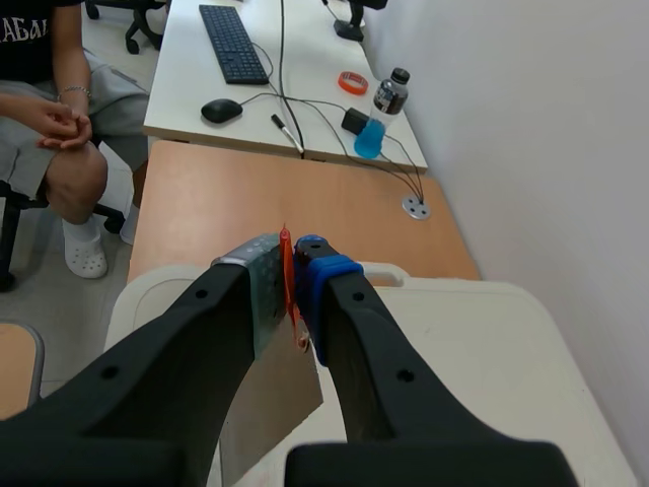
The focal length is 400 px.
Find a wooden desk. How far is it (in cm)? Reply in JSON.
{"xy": [305, 217], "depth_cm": 81.5}
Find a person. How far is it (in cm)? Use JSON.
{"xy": [61, 113], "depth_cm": 81.0}
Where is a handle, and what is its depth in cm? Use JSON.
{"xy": [286, 266], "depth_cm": 12.1}
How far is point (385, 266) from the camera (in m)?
0.516
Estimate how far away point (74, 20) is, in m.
0.979
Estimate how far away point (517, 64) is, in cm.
79.7
